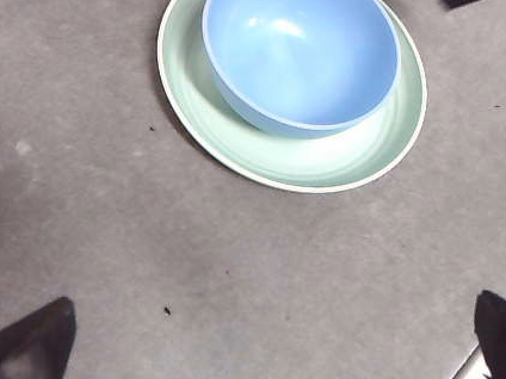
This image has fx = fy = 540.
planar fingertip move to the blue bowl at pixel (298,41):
1.5 centimetres right, 2.5 centimetres up
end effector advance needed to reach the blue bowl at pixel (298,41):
32.2 centimetres
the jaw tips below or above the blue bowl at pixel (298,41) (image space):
below
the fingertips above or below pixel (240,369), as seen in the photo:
above
